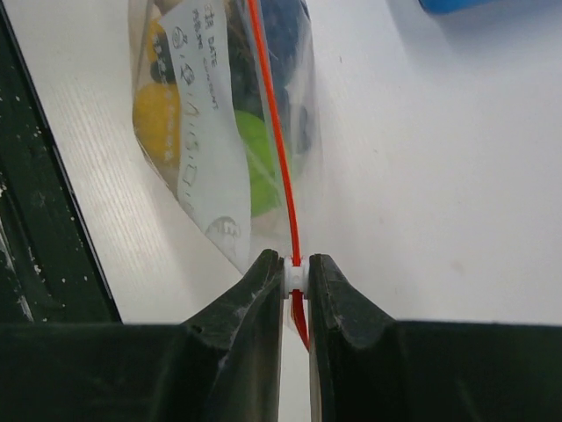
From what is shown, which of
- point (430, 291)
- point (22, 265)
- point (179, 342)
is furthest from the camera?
point (430, 291)

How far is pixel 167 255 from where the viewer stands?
37.9cm

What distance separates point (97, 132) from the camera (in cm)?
37.6

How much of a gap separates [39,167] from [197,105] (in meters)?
0.26

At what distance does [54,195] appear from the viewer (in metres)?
0.37

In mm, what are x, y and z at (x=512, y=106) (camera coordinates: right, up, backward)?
(280, 126, -438)

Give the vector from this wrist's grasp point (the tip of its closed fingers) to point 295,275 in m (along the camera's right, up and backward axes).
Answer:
(-0.001, -0.005, 0.015)

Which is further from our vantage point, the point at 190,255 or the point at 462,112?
the point at 462,112

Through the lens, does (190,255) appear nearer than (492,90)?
Yes

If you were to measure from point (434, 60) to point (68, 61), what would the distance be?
387 mm

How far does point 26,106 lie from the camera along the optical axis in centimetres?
36.8

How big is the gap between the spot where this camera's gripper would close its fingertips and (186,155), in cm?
8.8

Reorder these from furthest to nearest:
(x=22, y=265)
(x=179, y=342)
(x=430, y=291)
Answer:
(x=430, y=291) > (x=22, y=265) > (x=179, y=342)

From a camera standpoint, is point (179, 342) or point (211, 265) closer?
point (179, 342)

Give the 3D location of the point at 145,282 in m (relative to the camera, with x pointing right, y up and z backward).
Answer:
(-0.131, -0.069, -0.375)

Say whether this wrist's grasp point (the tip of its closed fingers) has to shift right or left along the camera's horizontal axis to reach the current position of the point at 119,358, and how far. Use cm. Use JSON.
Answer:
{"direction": "left", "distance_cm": 2.0}

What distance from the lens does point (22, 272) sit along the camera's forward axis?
1.180ft

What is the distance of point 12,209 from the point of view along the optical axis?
1.186 ft

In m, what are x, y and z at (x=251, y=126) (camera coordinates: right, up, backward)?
(-0.014, 0.041, -0.186)

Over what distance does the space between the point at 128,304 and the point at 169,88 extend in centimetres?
24.7

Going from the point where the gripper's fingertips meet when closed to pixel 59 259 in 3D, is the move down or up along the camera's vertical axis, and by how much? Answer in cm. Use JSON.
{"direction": "down", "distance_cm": 2.8}

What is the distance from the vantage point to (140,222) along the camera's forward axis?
0.38 metres

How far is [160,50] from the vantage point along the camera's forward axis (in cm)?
19.9

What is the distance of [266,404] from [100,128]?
0.36 metres

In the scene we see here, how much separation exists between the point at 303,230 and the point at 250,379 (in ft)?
1.10

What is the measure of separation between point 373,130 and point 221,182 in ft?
0.87

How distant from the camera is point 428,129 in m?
0.42
